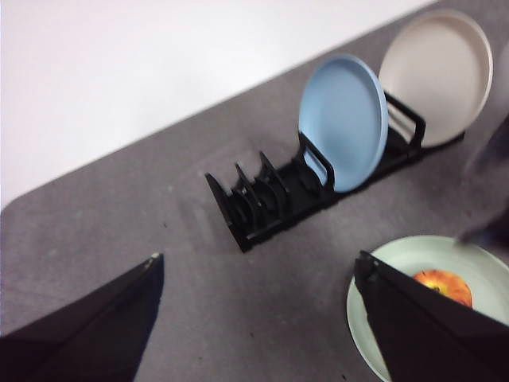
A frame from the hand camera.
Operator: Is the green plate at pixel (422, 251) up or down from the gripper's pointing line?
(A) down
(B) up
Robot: (A)
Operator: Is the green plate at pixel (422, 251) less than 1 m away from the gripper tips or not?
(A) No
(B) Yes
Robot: (B)
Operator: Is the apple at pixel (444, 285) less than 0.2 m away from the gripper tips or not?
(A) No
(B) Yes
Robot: (A)
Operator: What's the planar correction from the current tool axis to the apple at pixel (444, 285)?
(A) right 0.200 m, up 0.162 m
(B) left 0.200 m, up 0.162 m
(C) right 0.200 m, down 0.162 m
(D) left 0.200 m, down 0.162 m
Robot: (C)
